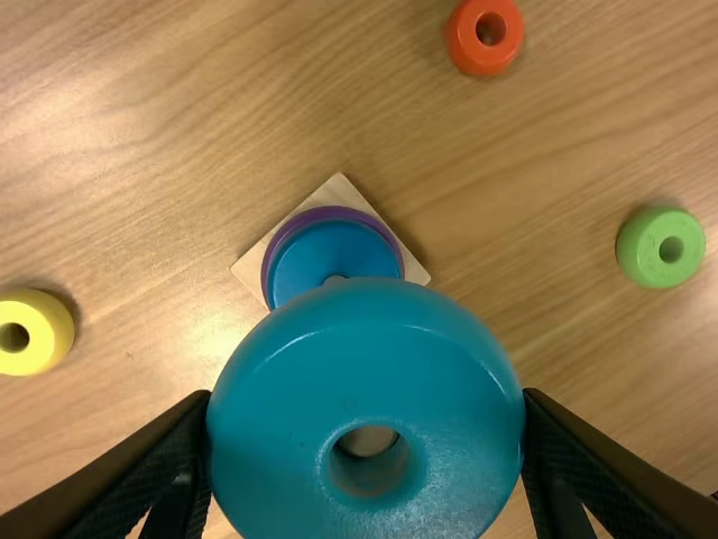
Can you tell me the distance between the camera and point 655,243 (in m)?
0.27

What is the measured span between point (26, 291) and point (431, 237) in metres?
0.24

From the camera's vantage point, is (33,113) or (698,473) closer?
(33,113)

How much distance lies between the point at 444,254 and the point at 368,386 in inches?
8.21

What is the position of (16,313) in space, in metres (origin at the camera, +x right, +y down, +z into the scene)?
(-0.188, 0.025, 0.235)

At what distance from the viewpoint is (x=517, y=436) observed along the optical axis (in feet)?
0.27

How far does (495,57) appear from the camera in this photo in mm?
242

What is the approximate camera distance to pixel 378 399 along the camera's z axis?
0.08 metres

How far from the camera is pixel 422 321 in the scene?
0.08m

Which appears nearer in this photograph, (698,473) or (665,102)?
(665,102)

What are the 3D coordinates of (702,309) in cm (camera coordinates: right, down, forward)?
(24.3, 3.0, 31.0)

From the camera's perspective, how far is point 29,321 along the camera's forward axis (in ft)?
0.78

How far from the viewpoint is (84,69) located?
0.24 metres

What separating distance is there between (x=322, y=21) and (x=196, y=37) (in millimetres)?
70

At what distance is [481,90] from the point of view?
26.4cm

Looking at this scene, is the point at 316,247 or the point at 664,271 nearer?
the point at 316,247

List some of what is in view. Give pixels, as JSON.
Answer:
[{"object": "light blue ring", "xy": [365, 343]}]

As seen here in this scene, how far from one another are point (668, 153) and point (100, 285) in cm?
36.7
